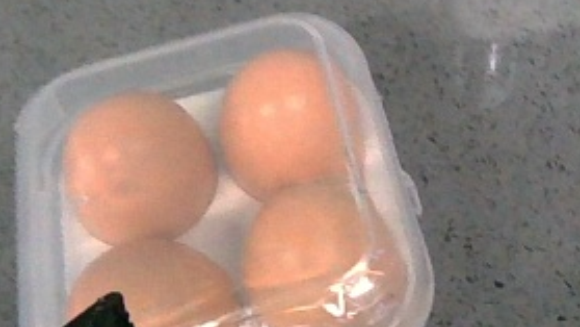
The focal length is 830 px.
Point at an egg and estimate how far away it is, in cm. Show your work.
Position in the image: (140, 169)
Opposite edges: (65, 176), (214, 155)
Apparent span = sqrt((214 - 65)**2 + (176 - 155)**2) = 150 px
Real span ~ 3.8 cm
Depth = focal length * real span / apparent span = 830 * 3.8 / 150 = 21.0 cm
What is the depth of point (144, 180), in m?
0.216
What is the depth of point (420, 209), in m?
0.270
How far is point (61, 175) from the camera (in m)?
0.218
